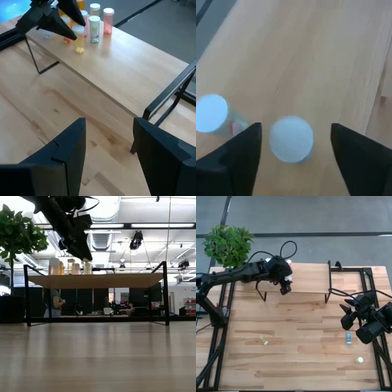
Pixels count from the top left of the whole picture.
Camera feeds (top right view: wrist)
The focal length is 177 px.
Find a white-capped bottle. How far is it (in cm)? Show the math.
Location: (291, 138)
Endpoints: (291, 116), (291, 163)
Size in pixels = 163 - 116 = 47 px
Real size ≈ 2.6 cm
Distance = focal length · real size / size in pixels = 177 · 2.6 / 47 = 9.8 cm
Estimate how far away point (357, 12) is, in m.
0.202
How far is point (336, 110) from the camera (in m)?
0.164
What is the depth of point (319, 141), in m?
0.156
